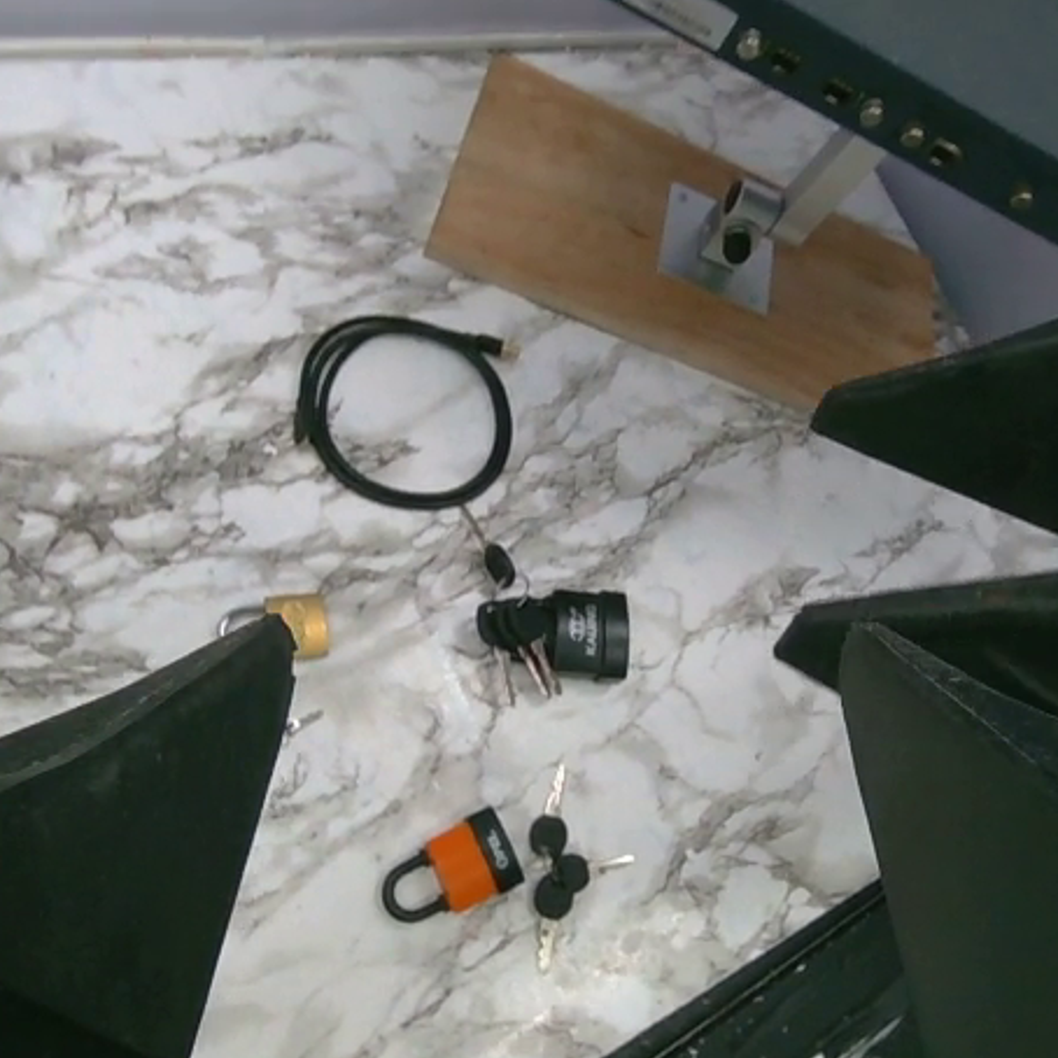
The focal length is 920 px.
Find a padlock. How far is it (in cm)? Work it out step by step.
Location: (471, 858)
Edge pixels: (384, 906), (512, 842)
Size in the image = √((512 − 384)² + (906 − 842)²) = 143 px
True size ≈ 7.4 cm
Distance = focal length × true size / size in the image = 920 × 7.4 / 143 = 47.6 cm
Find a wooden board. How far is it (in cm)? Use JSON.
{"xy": [560, 182], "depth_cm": 71.3}
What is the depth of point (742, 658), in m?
0.634
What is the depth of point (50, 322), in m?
0.532
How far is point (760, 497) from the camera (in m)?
0.693
